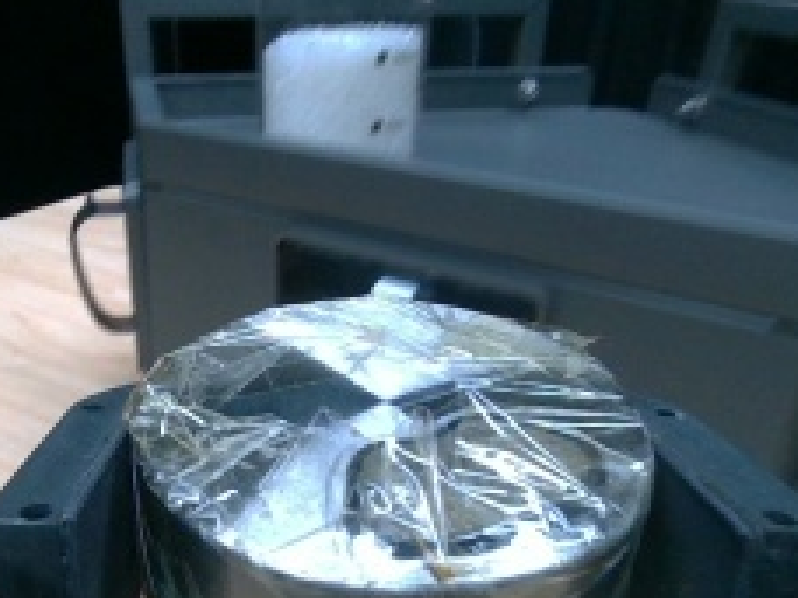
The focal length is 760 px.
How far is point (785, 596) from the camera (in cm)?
7.1
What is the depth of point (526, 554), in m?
0.069
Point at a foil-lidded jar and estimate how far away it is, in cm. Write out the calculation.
Position in the image: (393, 456)
Opposite edges: (145, 549), (631, 549)
Apparent size = 631 - 145 = 486 px
Real size: about 4.9 cm
Distance = focal length * real size / apparent size = 760 * 4.9 / 486 = 7.7 cm
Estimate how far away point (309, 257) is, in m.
0.215
